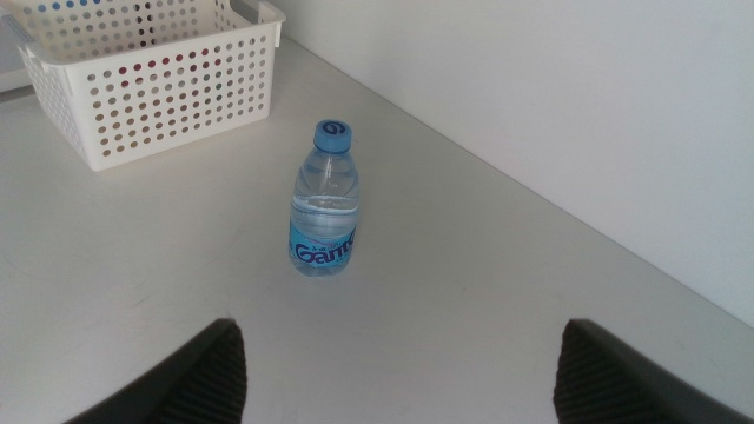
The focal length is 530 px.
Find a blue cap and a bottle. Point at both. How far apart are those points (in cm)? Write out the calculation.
Blue cap: at (333, 130), depth ≈ 45.3 cm
Bottle: at (325, 192), depth ≈ 46.1 cm
Offset in the image plane ≈ 5.3 cm
Depth offset = 46.1 - 45.3 = 0.8 cm
Total distance = √(offset in the image plane² + depth offset²) = √(5.3² + 0.8²) = 5.4 cm
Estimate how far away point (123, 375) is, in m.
0.444
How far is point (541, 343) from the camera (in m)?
0.538
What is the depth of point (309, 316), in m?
0.520
